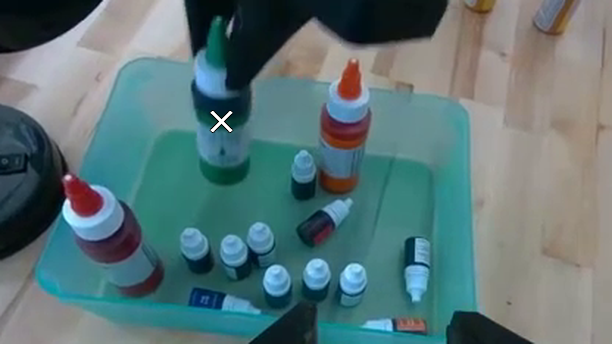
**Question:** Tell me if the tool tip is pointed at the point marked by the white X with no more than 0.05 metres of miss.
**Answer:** no

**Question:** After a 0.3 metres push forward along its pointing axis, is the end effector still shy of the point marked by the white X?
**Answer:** no

